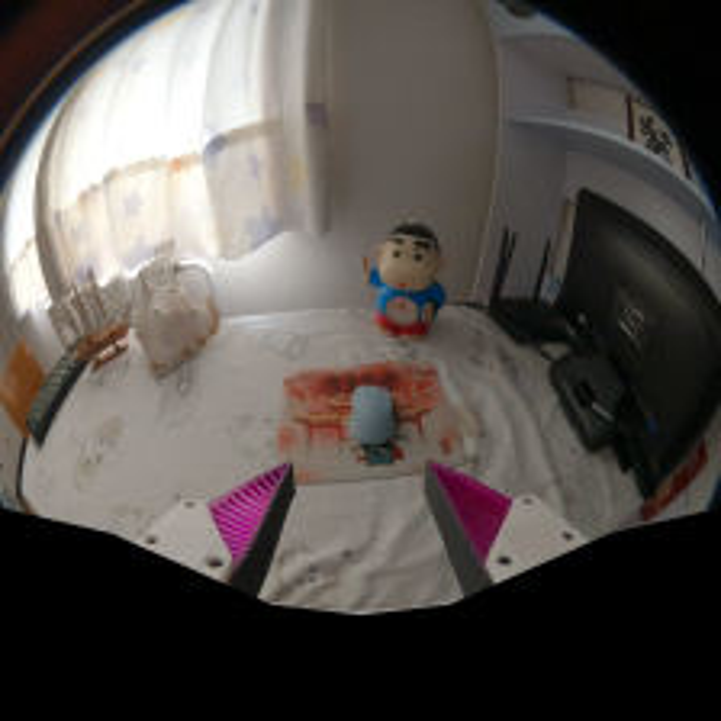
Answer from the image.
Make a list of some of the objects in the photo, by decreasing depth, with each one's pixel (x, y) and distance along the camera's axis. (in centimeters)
1. white pitcher: [172, 326], 43.9 cm
2. cartoon boy figurine: [410, 259], 43.4 cm
3. red mouse pad: [313, 439], 38.7 cm
4. light blue computer mouse: [371, 420], 37.6 cm

